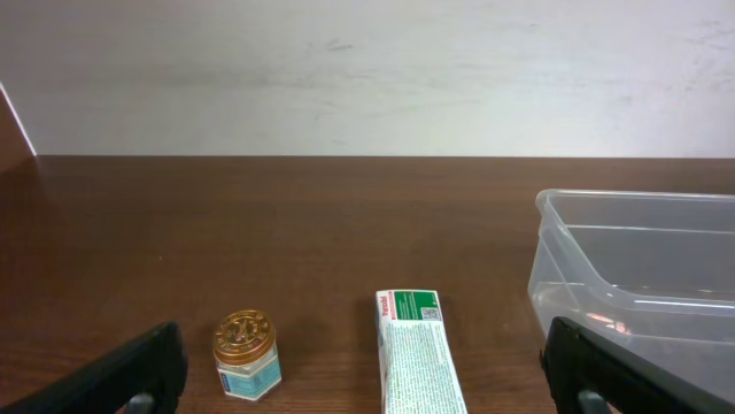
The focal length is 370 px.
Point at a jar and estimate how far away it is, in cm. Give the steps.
Position in the image: (246, 352)
Edges: (216, 360), (277, 352)
Size in the image = sqrt((277 - 216)^2 + (360 - 352)^2) = 62 px
Actual size ≈ 3.9 cm
Depth = focal length * actual size / size in the image = 370 * 3.9 / 62 = 23.3 cm
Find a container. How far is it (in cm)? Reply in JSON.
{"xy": [634, 271], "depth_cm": 34.2}
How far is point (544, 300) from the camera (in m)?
0.333
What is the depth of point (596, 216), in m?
0.314
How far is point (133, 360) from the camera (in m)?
0.075
